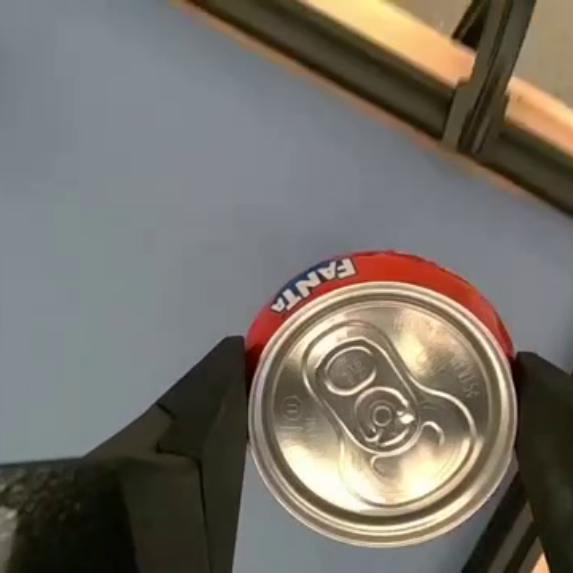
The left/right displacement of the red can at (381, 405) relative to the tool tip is 0.3 cm left.
